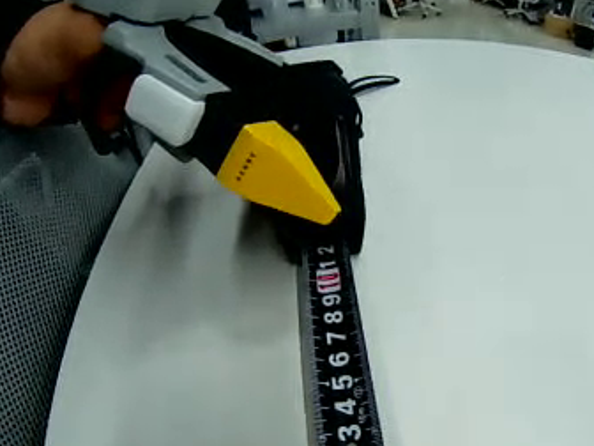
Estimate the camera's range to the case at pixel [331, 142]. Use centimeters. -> 16.1 cm
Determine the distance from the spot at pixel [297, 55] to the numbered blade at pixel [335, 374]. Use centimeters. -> 45.4 cm
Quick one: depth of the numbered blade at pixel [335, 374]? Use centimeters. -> 12.5 cm
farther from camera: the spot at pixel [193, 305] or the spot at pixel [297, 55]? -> the spot at pixel [297, 55]
